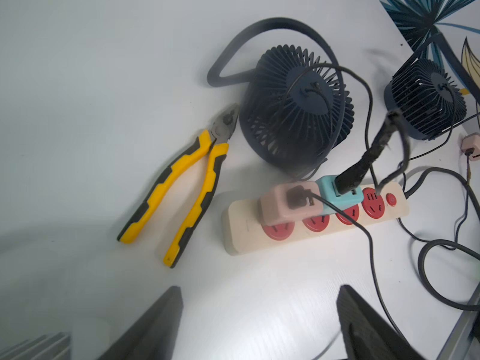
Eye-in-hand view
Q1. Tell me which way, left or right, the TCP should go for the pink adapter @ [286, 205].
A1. Going by the photo, right.

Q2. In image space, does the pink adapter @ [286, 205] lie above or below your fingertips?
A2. The pink adapter @ [286, 205] appears above the fingertips in the picture.

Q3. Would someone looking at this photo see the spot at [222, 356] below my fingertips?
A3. Yes.

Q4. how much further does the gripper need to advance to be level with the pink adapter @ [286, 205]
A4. 2.5in ahead.

